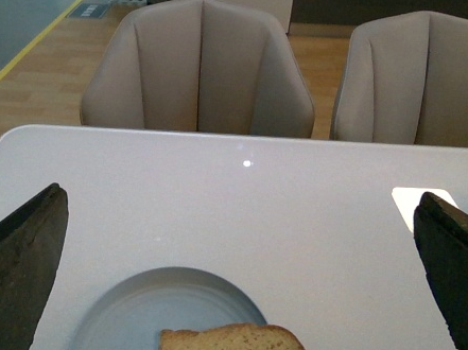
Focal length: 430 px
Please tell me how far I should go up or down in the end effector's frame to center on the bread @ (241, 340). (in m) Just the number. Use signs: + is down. 0.305
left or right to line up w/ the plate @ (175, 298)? left
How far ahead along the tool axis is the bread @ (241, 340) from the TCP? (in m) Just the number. 0.152
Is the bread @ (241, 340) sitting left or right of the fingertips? right
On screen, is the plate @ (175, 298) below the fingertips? yes
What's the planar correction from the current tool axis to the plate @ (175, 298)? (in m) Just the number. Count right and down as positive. [-0.035, 0.335]
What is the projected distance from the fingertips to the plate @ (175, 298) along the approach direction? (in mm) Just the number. 219
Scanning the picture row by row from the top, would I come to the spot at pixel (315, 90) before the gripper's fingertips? yes
